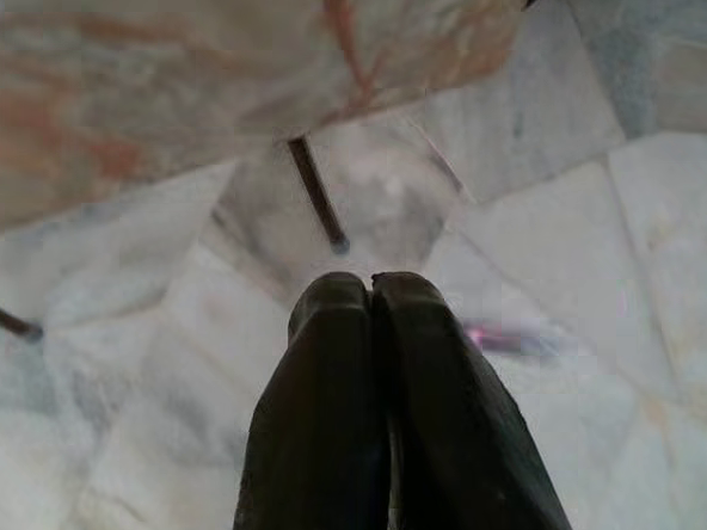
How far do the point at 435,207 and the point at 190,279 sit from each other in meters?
0.375

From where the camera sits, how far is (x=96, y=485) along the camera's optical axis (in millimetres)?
673

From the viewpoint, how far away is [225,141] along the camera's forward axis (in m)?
0.419

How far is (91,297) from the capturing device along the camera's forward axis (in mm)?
715

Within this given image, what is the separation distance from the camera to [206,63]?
31.8 cm

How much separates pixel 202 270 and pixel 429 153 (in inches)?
14.88

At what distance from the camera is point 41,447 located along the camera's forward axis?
0.686m

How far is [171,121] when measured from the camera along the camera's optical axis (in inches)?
14.49

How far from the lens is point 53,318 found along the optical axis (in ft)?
2.343

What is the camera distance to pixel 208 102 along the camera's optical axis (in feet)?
1.179

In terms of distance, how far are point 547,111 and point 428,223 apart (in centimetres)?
25.6

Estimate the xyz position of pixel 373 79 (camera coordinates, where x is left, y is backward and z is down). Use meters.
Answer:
(-0.016, -0.397, -0.155)

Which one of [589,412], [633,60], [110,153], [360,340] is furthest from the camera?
[633,60]

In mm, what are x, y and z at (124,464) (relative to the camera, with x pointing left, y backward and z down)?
(322, -674, 281)

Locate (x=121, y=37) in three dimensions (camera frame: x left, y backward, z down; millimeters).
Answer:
(137, -277, -134)

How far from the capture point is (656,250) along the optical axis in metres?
0.687

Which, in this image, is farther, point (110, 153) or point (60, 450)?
point (60, 450)

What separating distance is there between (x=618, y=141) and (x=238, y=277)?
0.607 m

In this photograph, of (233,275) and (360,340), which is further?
(233,275)

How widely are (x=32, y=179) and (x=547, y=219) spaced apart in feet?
2.027

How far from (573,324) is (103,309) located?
67.7 centimetres

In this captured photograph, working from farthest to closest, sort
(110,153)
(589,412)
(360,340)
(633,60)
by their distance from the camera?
(633,60) > (589,412) > (110,153) > (360,340)
